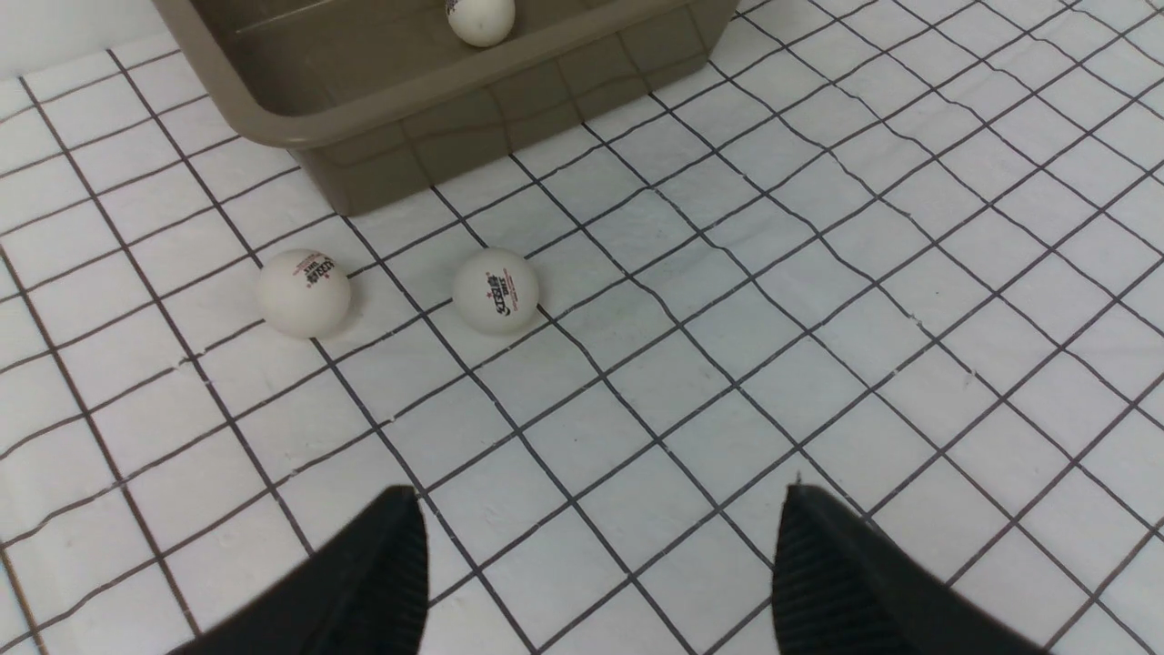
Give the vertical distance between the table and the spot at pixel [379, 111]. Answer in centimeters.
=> approximately 8.9 cm
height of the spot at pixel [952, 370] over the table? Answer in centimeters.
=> approximately 0.0 cm
